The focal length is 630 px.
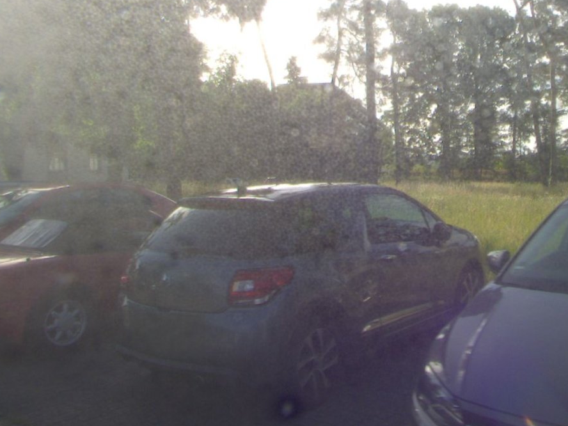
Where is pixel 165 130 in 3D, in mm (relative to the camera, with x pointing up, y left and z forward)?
(2533, 3643, 20540)

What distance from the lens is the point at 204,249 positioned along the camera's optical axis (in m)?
4.27

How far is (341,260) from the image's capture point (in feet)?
14.9

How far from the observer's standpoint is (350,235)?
4.59 meters

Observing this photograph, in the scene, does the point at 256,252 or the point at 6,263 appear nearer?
the point at 256,252

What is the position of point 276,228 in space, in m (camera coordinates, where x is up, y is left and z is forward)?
(-0.10, 0.03, 4.29)

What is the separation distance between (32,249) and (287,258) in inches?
117

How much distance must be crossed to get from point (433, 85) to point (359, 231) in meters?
50.2

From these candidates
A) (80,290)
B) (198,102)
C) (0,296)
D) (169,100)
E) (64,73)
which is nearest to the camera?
(0,296)

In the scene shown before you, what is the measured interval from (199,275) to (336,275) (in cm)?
94

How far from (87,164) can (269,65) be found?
33405 mm

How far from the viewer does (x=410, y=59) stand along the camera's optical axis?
187 feet

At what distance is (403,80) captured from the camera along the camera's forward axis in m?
57.0

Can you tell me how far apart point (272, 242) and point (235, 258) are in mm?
260

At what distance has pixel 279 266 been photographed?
13.8ft

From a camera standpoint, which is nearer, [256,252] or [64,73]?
[256,252]

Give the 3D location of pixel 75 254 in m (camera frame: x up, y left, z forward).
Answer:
(-0.35, 1.83, 6.03)

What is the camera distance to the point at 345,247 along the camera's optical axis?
455 cm

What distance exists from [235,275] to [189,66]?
14366 mm

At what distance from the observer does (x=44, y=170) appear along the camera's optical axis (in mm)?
68605

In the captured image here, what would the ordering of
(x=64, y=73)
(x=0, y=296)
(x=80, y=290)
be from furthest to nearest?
(x=64, y=73)
(x=80, y=290)
(x=0, y=296)

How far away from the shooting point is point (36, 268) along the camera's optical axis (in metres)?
5.78

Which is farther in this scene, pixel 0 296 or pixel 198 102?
pixel 198 102
